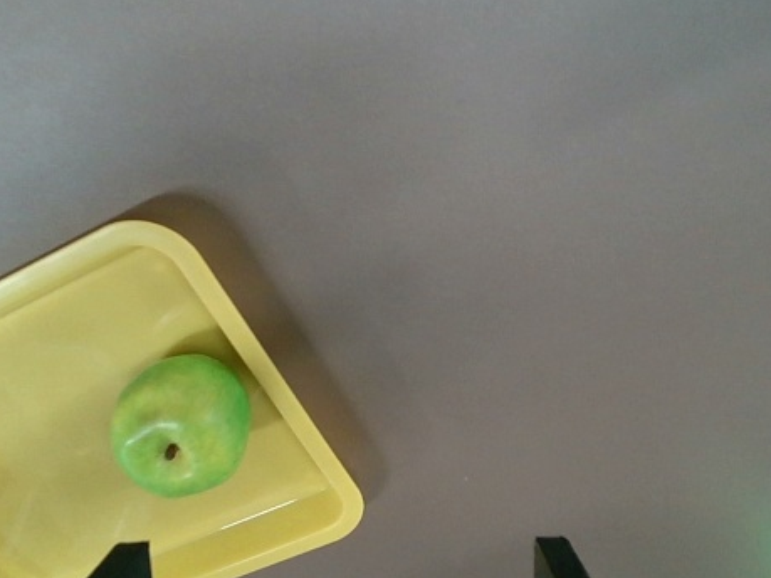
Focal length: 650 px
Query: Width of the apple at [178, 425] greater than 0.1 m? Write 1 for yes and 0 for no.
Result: 0
